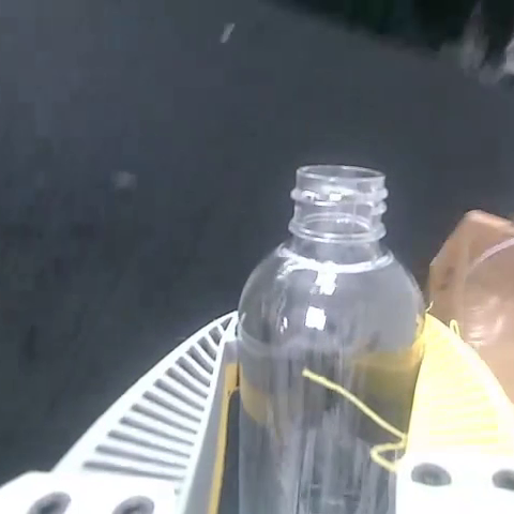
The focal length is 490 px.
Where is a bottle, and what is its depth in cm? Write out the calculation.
Pixel: (330, 307)
Edge pixels: (239, 339), (418, 339)
Apparent size = 418 - 239 = 179 px
Actual size ≈ 4.1 cm
Distance = focal length * actual size / apparent size = 490 * 4.1 / 179 = 11.2 cm
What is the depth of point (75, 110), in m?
0.335
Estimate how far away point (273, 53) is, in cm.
40.4
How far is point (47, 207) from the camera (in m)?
0.292
